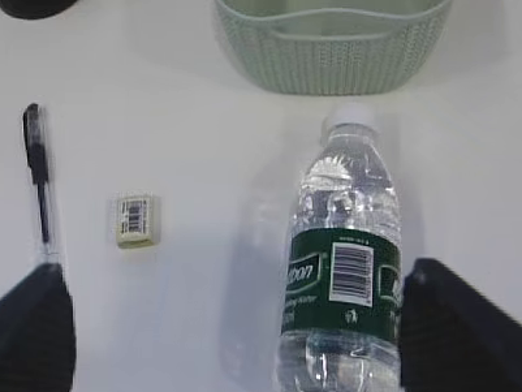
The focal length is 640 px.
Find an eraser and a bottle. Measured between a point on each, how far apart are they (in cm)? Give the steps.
Eraser: pixel (134, 219), depth ≈ 40.1 cm
Bottle: pixel (343, 275), depth ≈ 31.9 cm
Offset across the image ≈ 11.9 cm
Depth offset = 40.1 − 31.9 = 8.2 cm
Distance = √(offset across the image² + depth offset²) = √(11.9² + 8.2²) = 14.5 cm
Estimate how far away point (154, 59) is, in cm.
48.8
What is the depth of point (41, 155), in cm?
44.3
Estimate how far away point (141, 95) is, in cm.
47.0
